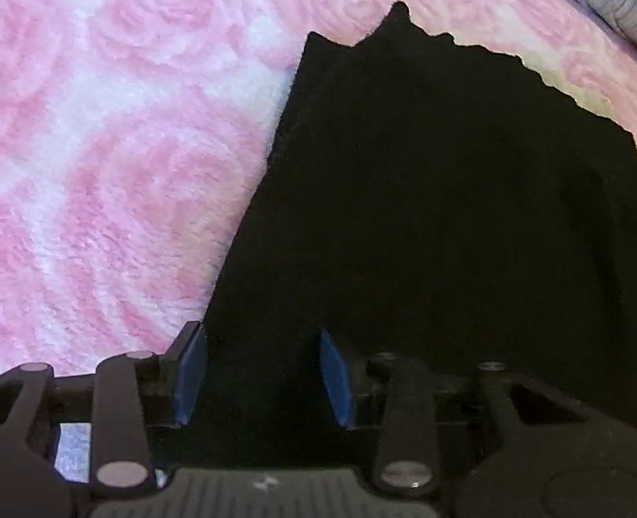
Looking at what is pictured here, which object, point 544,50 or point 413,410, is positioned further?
point 544,50

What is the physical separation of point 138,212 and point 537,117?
0.771 ft

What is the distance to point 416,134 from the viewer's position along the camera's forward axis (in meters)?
0.22

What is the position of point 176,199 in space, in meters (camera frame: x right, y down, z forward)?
(-0.056, -0.023, 0.187)

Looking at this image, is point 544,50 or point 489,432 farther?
point 544,50

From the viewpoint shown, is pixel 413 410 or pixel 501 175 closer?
pixel 413 410

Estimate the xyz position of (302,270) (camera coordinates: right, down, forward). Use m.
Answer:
(-0.006, 0.004, 0.174)

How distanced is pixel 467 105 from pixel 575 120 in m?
0.11

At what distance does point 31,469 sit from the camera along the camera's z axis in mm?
57

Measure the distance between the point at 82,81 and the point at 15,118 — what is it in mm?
36

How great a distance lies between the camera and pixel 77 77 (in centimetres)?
18.9

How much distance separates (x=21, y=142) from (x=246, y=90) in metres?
0.11

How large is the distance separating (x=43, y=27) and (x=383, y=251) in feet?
0.63

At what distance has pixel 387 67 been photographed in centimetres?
23.1

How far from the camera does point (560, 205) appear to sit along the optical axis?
0.817 feet

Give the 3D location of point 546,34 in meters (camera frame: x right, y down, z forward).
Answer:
(0.215, -0.201, 0.383)

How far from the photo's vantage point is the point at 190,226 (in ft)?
0.61

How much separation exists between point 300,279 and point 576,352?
0.15 meters

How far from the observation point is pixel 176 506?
0.06 metres

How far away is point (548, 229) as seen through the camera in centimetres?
23.9

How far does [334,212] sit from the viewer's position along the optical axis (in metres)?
0.19

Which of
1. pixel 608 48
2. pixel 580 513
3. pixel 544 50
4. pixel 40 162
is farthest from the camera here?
pixel 608 48

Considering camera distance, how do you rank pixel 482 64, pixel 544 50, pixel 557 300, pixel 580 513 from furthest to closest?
pixel 544 50
pixel 482 64
pixel 557 300
pixel 580 513
